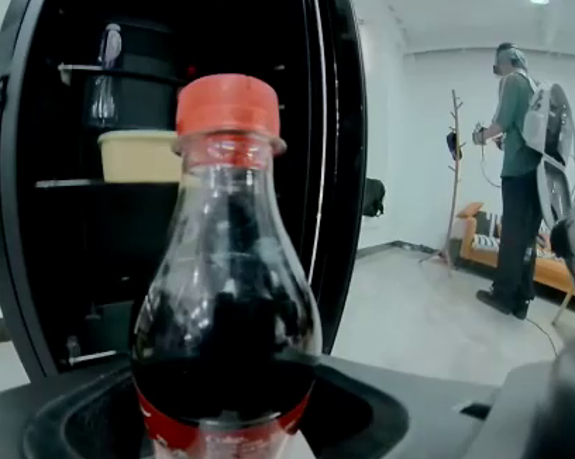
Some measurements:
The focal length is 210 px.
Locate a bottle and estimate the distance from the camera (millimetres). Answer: x=223, y=321, 66 mm
